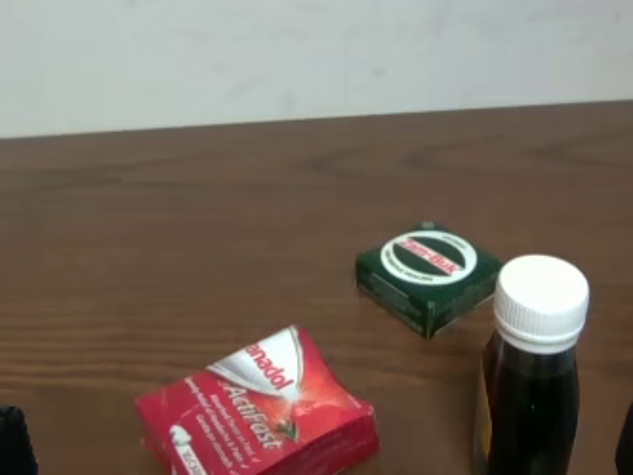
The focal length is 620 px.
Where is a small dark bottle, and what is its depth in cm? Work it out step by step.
Location: (527, 411)
Edge pixels: (477, 388), (578, 397)
Apparent size = sqrt((578 - 477)**2 + (397 - 388)**2) = 101 px
Physical size ~ 3.5 cm
Distance = focal length * physical size / apparent size = 620 * 3.5 / 101 = 21.5 cm
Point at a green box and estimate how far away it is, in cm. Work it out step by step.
Location: (426, 273)
Edge pixels: (388, 243), (471, 306)
Apparent size = sqrt((471 - 388)**2 + (306 - 243)**2) = 104 px
Physical size ~ 6.3 cm
Distance = focal length * physical size / apparent size = 620 * 6.3 / 104 = 37.6 cm
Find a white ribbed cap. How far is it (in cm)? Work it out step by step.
Location: (540, 287)
Edge pixels: (531, 351), (550, 256)
Apparent size = sqrt((550 - 531)**2 + (351 - 256)**2) = 97 px
Physical size ~ 3.4 cm
Distance = focal length * physical size / apparent size = 620 * 3.4 / 97 = 21.7 cm
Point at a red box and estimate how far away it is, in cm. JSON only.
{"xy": [256, 426], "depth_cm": 26.2}
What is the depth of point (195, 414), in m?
0.270
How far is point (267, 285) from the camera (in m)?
0.404
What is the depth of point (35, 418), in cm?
32.5
